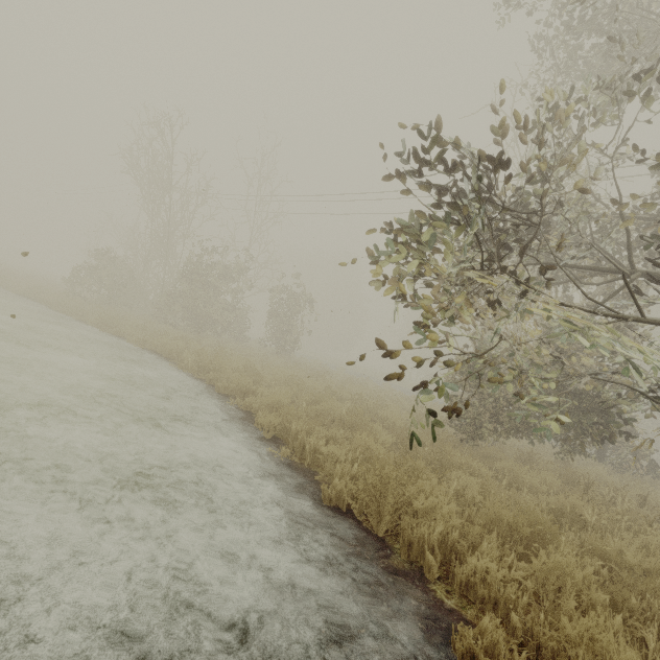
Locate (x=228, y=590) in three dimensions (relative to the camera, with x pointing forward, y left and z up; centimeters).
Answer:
(273, 83, -213)

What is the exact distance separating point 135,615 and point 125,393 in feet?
18.7

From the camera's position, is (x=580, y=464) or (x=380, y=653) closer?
(x=380, y=653)

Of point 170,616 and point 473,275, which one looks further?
point 473,275

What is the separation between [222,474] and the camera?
458 cm

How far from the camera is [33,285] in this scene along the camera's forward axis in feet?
55.5

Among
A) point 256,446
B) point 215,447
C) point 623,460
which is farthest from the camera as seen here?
point 623,460

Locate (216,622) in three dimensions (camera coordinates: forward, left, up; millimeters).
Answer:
(2414, 817, -2115)

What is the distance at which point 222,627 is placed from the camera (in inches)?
94.2

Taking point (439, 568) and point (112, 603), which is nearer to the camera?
point (112, 603)

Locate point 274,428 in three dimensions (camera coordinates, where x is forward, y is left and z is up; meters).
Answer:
(6.31, 1.05, -1.86)

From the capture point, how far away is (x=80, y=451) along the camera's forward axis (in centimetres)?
437

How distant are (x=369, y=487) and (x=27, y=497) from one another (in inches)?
138

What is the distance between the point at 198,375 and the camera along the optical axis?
1022cm

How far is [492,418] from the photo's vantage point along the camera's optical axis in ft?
30.1

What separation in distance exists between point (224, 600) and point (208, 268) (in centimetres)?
1729

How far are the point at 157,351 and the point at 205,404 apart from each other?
589 centimetres

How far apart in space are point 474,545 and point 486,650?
1.48 metres

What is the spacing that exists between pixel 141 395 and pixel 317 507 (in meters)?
4.92

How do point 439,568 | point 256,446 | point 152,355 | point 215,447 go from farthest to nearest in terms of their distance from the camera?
point 152,355
point 256,446
point 215,447
point 439,568

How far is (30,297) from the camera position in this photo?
56.2ft

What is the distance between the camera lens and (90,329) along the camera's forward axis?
13149mm
